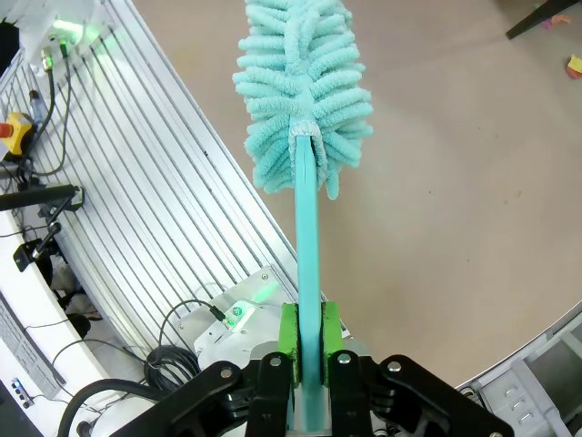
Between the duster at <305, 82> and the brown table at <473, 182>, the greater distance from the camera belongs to the brown table.
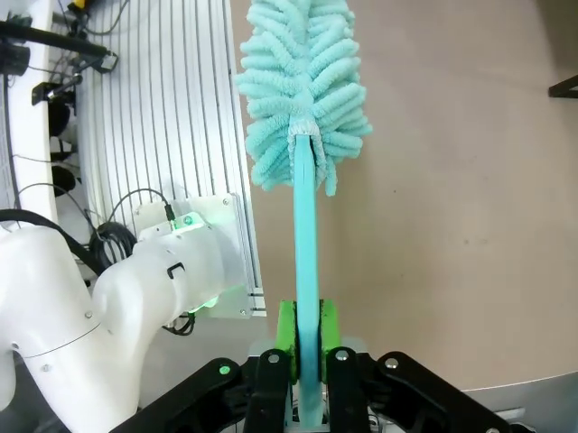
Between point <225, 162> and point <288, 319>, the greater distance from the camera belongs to point <225, 162>.
